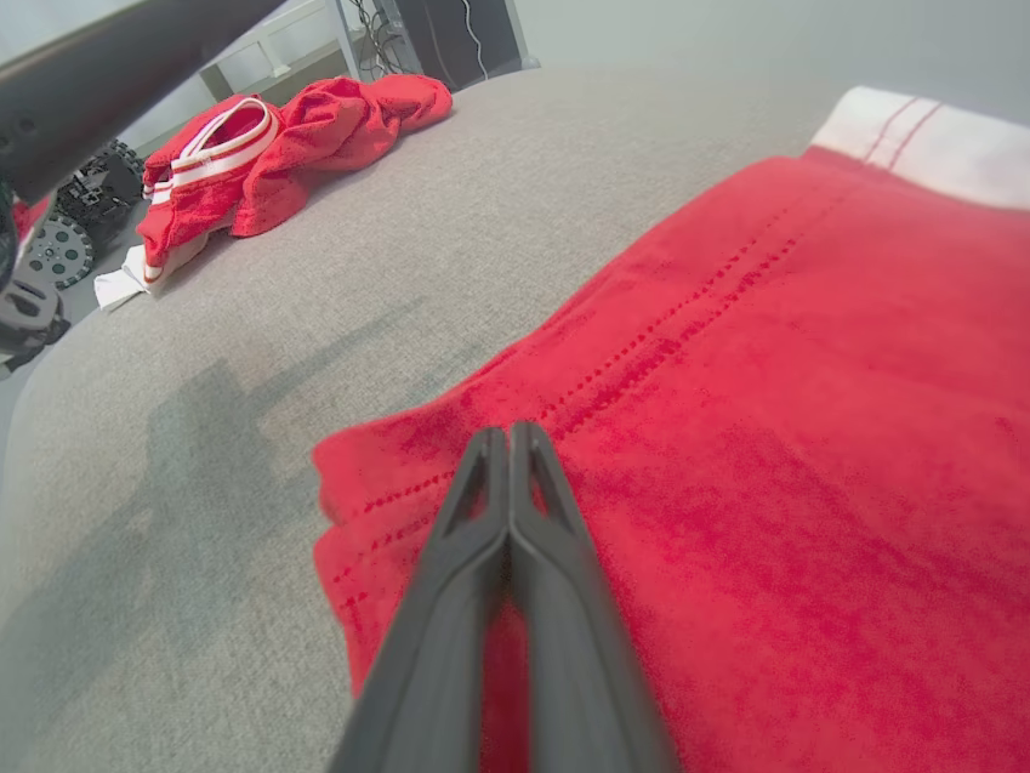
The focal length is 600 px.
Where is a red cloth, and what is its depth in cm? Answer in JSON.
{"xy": [346, 117], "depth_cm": 37.8}
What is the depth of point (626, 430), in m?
0.129
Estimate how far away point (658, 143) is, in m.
0.288
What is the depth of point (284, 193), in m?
0.381
